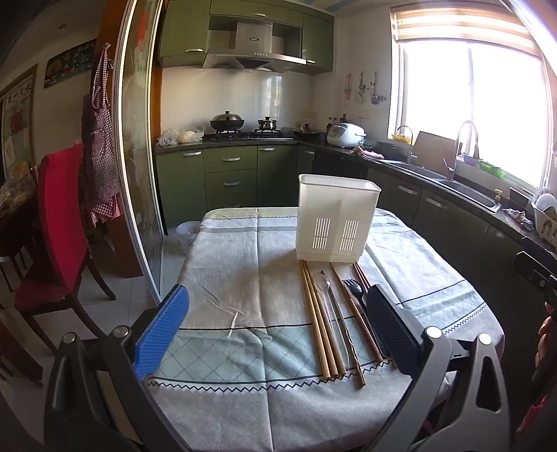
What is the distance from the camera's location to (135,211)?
0.883 meters

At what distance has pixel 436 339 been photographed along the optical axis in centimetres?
5.4

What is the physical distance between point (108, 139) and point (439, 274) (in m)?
1.413

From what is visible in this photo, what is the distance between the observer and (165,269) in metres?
1.396

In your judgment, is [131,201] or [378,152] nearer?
[131,201]

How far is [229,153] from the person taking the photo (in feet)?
5.623

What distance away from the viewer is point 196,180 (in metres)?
1.699

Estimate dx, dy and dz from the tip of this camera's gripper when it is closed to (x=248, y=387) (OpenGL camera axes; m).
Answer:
(-0.033, -0.149, -0.065)

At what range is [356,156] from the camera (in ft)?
4.127

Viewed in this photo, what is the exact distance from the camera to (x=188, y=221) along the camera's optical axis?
1835 mm

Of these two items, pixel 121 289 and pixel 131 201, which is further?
pixel 121 289

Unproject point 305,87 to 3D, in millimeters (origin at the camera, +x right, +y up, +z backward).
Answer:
(344, 1703, -2175)

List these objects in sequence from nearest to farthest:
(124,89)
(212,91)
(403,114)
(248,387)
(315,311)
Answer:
(248,387) → (315,311) → (124,89) → (403,114) → (212,91)

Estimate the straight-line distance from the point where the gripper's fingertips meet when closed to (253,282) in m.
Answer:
0.242

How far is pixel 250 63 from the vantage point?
1.603 m

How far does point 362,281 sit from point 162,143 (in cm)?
188.1

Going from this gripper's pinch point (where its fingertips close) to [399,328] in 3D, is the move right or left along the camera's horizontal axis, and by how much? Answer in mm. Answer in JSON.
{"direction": "right", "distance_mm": 49}

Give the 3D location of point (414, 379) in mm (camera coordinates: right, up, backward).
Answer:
(44, -49, -45)

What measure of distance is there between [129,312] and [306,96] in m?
2.744

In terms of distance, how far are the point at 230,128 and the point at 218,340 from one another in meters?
1.905

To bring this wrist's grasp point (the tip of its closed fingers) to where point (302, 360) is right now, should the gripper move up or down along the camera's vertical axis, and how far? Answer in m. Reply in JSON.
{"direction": "down", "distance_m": 0.133}

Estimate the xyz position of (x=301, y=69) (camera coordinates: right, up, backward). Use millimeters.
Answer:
(284, 1771, -1912)

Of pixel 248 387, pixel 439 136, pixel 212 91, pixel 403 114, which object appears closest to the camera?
pixel 248 387

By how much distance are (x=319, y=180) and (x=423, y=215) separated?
82.7 centimetres

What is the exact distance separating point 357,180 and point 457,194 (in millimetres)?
748

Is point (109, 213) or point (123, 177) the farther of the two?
point (109, 213)

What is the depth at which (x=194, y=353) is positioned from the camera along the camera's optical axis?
0.748 ft
